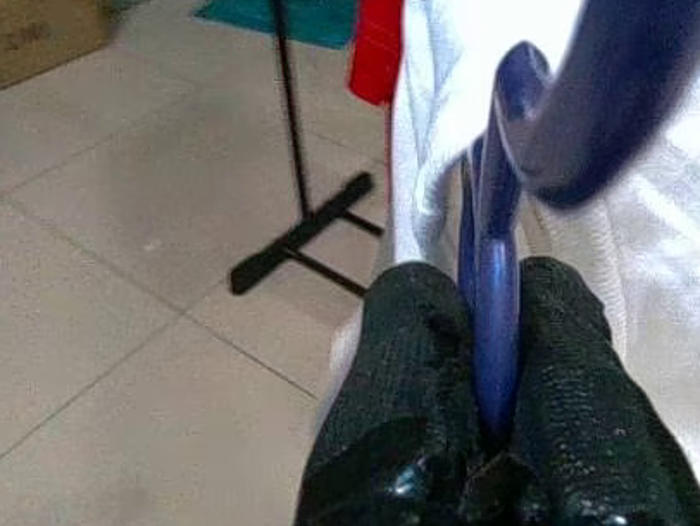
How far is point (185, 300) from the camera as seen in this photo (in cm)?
117.9

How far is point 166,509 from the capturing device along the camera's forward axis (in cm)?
93.1

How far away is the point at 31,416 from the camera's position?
3.416 feet

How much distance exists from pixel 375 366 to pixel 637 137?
3.3 centimetres

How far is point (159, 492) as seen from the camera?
945 mm

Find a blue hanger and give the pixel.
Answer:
[490, 244]

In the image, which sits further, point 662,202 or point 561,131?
point 662,202

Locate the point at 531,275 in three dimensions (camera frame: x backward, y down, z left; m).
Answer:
(-0.087, 0.002, -0.023)

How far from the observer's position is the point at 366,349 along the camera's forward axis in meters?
0.074

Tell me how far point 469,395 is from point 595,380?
0.041 ft

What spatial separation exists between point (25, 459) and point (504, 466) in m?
1.065

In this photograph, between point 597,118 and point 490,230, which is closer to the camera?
point 597,118

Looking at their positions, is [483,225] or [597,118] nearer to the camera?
[597,118]

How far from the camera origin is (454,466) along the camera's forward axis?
0.061 metres

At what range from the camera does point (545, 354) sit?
7.0cm

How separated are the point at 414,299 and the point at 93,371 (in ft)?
3.579

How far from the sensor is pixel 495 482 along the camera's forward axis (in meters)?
0.062

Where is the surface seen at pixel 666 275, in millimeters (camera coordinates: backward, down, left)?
(-145, 3, -69)
